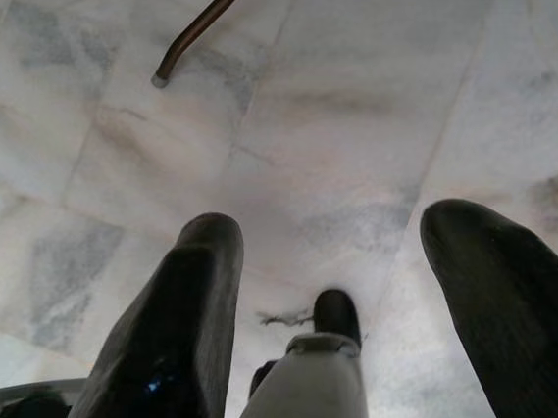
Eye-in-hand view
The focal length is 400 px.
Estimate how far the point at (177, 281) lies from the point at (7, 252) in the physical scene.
About 83.9 centimetres apart.
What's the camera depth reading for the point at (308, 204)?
Looks like 65.2 centimetres.
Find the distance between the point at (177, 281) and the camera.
6.6 centimetres, roughly.
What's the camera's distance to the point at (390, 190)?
Roughly 63.2 centimetres from the viewpoint.
